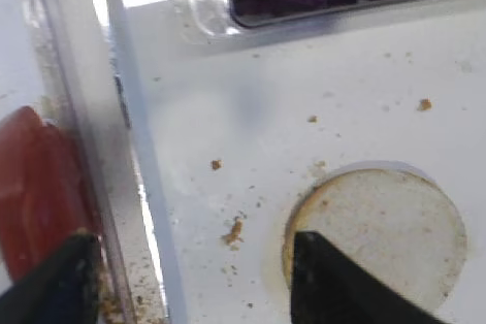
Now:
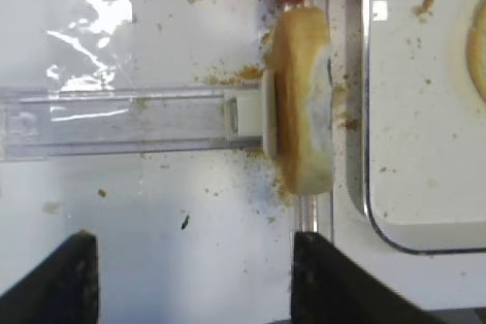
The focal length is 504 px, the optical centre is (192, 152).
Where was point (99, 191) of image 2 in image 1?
out of view
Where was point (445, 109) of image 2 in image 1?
out of view
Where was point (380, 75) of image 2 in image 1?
[199, 308]
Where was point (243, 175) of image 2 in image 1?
out of view
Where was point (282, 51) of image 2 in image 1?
out of view
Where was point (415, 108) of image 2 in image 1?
out of view
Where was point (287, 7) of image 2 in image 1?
hidden
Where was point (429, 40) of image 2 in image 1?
[244, 265]
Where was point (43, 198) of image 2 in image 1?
out of view
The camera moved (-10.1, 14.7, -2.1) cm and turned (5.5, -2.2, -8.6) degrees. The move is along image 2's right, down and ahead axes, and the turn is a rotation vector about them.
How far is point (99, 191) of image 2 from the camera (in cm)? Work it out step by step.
In image 1: out of view, so can't triangulate
Estimated depth ≈ 27.3 cm
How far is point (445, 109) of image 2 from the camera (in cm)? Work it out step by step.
In image 1: out of view, so can't triangulate
Estimated depth ≈ 27.6 cm
